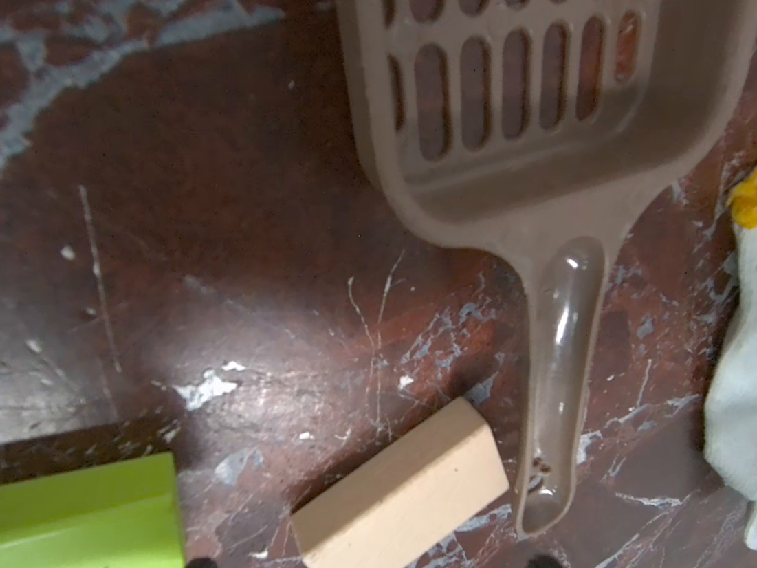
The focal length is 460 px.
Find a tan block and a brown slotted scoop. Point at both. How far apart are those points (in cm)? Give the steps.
Tan block: at (405, 500), depth ≈ 12.4 cm
Brown slotted scoop: at (524, 139), depth ≈ 11.1 cm
Gap across the image ≈ 9.0 cm
Depth gap = 12.4 - 11.1 = 1.3 cm
Total distance = sqrt(gap across the image^2 + depth gap^2) = sqrt(9.0^2 + 1.3^2) = 9.1 cm
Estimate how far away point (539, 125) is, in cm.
11.1
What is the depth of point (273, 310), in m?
0.104
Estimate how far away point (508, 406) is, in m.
0.150
